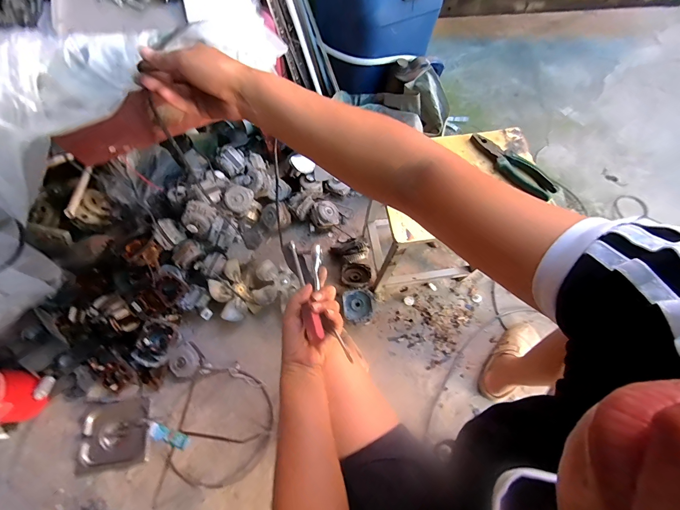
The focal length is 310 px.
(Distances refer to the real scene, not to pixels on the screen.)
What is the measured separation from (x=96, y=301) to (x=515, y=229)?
1.072 metres

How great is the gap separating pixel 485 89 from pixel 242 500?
175.6cm

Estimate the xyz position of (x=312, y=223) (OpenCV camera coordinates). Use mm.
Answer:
(-95, -111, 1081)

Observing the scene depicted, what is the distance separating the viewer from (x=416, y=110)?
1030 millimetres

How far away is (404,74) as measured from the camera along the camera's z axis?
1.052 meters

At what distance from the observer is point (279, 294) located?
924 millimetres

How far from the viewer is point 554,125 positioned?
1334 mm

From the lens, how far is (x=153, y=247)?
891 millimetres

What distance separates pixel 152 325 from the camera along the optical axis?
0.850 m

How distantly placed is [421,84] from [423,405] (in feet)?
3.234

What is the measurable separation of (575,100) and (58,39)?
1.786 m

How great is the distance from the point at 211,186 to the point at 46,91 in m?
0.562

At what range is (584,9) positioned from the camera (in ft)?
4.634

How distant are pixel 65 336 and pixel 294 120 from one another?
1007 millimetres

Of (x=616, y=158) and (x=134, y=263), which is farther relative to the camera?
(x=616, y=158)

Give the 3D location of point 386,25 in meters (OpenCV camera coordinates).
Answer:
(0.145, -0.712, 0.965)

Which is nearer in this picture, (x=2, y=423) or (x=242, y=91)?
(x=242, y=91)

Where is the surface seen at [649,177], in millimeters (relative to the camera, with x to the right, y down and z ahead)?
(1200, -299, 1206)

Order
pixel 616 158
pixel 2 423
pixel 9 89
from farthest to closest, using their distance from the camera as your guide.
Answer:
pixel 616 158 > pixel 2 423 > pixel 9 89

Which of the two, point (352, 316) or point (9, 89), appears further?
point (352, 316)

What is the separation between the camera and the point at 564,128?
1.329 m

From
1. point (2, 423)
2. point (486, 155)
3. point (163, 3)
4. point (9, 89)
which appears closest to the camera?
point (9, 89)

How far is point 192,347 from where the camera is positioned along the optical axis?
894mm
